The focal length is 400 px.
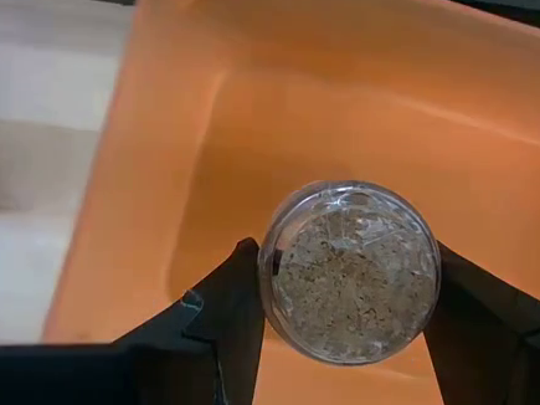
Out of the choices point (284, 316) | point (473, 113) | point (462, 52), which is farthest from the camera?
point (473, 113)

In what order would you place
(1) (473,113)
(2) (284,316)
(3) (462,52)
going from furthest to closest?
(1) (473,113) > (3) (462,52) > (2) (284,316)

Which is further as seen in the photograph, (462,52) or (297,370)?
(297,370)

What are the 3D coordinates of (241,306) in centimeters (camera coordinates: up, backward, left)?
(-1.9, -7.5, 0.5)

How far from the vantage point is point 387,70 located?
16.3 cm

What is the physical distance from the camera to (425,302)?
0.078 m

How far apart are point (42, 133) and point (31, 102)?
0.014 meters

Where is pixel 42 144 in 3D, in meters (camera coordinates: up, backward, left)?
(0.024, -0.175, 0.093)

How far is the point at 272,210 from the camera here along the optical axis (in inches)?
6.74

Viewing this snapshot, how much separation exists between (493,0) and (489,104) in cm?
4.6

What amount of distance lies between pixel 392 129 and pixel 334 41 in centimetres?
4.4

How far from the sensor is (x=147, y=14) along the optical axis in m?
0.158

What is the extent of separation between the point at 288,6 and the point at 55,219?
127 mm

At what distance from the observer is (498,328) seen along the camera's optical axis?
6.2 centimetres

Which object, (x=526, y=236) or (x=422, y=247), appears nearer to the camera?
(x=422, y=247)

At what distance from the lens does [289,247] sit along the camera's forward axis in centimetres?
7.6

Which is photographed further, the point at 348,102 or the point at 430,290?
the point at 348,102

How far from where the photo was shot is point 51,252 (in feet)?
0.572

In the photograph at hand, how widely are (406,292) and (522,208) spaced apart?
125 mm

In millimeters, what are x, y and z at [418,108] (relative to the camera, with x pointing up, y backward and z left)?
(41, -168, -65)

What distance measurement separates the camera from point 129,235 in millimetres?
172

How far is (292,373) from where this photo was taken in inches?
6.70

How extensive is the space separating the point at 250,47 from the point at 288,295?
124 millimetres
